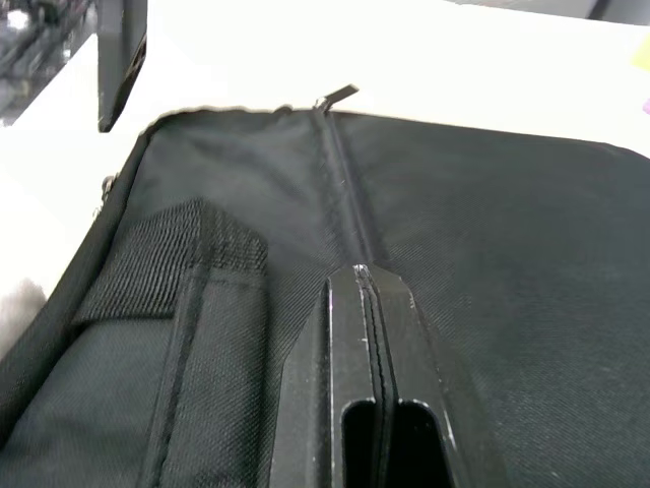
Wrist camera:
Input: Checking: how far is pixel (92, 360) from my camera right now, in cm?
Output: About 10.2 cm
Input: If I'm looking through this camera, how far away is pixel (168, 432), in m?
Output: About 0.085 m
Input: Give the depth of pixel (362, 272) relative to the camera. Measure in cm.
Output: About 8.5 cm
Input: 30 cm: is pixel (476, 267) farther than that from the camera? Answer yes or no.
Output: No
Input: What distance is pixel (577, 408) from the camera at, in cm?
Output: About 11.2 cm
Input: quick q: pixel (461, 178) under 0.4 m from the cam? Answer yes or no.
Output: Yes
